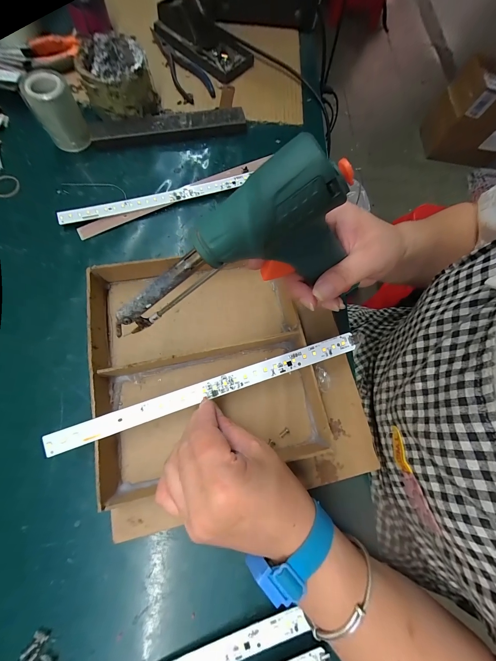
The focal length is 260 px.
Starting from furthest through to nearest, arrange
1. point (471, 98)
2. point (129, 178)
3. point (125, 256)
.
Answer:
point (471, 98), point (129, 178), point (125, 256)

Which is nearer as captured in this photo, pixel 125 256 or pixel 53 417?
pixel 53 417

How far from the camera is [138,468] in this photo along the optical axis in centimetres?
24.5

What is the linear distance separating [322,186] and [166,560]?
0.312 meters

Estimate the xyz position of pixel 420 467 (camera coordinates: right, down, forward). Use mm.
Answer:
(126, 100, 188)

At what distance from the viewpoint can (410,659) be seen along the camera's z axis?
0.163m

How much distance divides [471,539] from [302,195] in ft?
0.731

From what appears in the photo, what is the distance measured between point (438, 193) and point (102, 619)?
2012 millimetres

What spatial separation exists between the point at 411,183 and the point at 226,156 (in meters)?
1.570

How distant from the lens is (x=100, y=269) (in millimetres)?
267

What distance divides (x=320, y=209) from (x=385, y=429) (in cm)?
19.8

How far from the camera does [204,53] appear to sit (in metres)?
0.418

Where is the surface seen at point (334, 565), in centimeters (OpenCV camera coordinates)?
(6.2, 16.8, 18.4)

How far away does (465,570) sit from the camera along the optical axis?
0.163 metres

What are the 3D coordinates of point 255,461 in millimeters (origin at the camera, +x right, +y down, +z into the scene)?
(5, 93, 182)

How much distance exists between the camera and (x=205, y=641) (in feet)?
0.691

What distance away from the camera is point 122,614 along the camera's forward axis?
21.5 cm

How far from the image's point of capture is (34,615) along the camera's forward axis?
0.211 meters

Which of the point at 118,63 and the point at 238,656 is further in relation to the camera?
the point at 118,63

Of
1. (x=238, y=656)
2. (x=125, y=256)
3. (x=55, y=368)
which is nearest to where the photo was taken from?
(x=238, y=656)

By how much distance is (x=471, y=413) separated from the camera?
14.9 centimetres

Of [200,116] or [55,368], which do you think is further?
[200,116]

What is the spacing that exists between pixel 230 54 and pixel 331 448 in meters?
0.607
